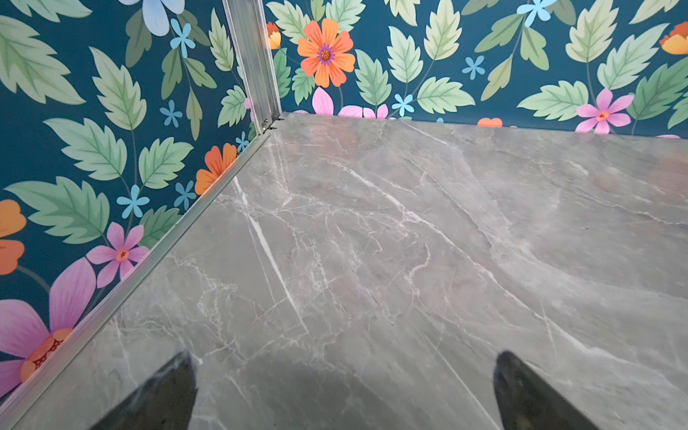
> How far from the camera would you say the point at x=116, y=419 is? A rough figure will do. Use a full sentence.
The z-distance from the camera to the point at x=116, y=419 is 7 cm.
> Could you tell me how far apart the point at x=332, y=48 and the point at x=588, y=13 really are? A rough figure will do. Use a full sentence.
The direct distance between the point at x=332, y=48 and the point at x=588, y=13 works out to 31 cm.
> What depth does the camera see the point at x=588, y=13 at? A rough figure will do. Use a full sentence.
From where the picture was taken, the point at x=588, y=13 is about 31 cm away.
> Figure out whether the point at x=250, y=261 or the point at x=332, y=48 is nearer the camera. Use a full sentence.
Comparing the point at x=332, y=48 with the point at x=250, y=261, the nearer to the camera is the point at x=250, y=261.
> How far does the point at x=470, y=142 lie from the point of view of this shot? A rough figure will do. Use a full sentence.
The point at x=470, y=142 sits 37 cm from the camera.
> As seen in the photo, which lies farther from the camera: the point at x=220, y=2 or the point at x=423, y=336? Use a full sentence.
Comparing the point at x=423, y=336 and the point at x=220, y=2, the more distant object is the point at x=220, y=2.
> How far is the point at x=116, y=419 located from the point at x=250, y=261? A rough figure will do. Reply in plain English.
Straight-line distance, the point at x=116, y=419 to the point at x=250, y=261: 19 cm.
